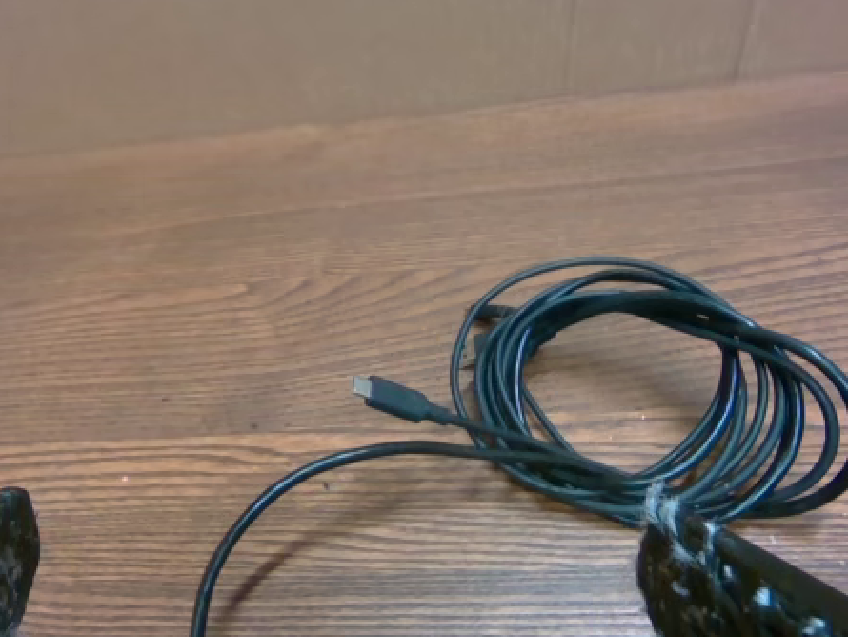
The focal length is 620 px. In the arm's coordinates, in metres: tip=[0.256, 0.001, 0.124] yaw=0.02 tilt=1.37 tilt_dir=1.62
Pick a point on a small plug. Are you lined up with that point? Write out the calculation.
Small plug: pixel (383, 393)
Spot straight below the gripper: below the picture
Offset right in the picture ~ 0.004 m
Offset up in the picture ~ 0.105 m
Picture right, in the arm's axes = (cos(yaw), sin(yaw)) = (cos(0.02), sin(0.02)) = (1.000, 0.020)
Picture up, in the arm's axes = (-sin(yaw), cos(yaw)) = (-0.020, 1.000)
Move = offset right * picture right + offset up * picture up = 0.004 * (1.000, 0.020) + 0.105 * (-0.020, 1.000) = (0.002, 0.105) m
Goal = tip + move = (0.256, 0.001) + (0.002, 0.105) = (0.258, 0.106) m
Distance to move = sqrt(0.002**2 + 0.105**2) = 0.105 m
Lined up (within 0.02 m)? 0.105 >= 0.02, so no
